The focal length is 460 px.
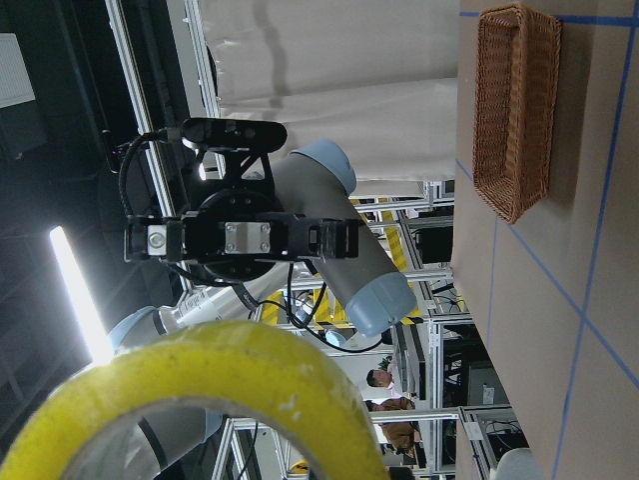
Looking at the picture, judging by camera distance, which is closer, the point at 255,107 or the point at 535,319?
the point at 535,319

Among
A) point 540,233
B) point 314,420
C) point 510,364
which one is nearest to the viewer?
point 314,420

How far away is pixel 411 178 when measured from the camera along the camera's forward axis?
6.547 ft

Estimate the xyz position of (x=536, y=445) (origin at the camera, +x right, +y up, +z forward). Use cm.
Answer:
(42.3, -40.4, 89.7)

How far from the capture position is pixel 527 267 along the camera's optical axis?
2.889ft

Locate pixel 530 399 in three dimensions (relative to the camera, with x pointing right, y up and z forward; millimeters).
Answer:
(419, -320, 914)

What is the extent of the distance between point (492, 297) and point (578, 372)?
1.339 feet

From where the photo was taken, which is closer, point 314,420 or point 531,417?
point 314,420

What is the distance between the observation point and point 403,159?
6.418ft

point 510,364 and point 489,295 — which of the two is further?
point 489,295

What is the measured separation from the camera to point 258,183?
1.317 feet

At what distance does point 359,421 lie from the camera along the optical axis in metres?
0.12

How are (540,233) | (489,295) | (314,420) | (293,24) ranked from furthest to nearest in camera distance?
1. (293,24)
2. (489,295)
3. (540,233)
4. (314,420)

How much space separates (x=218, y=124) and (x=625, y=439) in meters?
0.63

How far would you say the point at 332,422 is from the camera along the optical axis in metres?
0.11

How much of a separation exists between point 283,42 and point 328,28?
18.6cm

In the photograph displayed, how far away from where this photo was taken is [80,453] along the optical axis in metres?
0.12

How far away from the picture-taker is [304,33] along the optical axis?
70.04 inches

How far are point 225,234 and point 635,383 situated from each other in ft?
1.78

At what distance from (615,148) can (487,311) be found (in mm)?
668

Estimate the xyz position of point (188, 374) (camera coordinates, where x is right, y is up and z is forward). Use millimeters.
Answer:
(-32, -33, 112)

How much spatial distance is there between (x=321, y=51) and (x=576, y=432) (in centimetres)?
154.5

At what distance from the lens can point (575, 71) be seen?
25.37 inches
